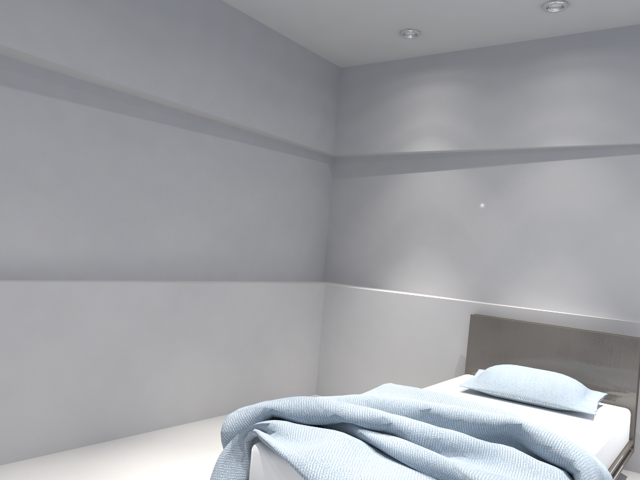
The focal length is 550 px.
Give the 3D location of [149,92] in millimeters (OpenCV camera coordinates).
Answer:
(-987, -857, 3213)

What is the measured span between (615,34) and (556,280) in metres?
1.63

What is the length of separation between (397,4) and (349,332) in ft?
7.88

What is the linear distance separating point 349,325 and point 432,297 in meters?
0.71

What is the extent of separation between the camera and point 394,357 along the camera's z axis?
418cm

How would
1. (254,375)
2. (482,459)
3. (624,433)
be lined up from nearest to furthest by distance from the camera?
(482,459), (624,433), (254,375)

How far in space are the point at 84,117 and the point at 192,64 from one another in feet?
2.51

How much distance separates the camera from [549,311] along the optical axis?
12.0 ft

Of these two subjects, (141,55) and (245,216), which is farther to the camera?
(245,216)

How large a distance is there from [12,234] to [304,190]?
2.32 metres

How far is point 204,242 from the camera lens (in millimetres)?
3784

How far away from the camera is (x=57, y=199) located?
296 centimetres

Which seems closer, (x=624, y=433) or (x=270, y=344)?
(x=624, y=433)

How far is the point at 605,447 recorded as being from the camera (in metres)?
2.57

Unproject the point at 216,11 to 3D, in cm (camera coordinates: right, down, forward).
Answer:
(-67, -148, 359)

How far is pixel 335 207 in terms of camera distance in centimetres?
485

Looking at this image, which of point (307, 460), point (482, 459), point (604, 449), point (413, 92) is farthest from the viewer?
point (413, 92)

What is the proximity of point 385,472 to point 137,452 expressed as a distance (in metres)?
1.71

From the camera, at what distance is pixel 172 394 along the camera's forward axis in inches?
136

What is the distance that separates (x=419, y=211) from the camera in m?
4.35

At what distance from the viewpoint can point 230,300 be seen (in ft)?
12.4

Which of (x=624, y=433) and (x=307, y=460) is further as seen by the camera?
(x=624, y=433)

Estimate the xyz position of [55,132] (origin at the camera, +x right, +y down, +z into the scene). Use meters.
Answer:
(-1.40, -0.57, 2.93)
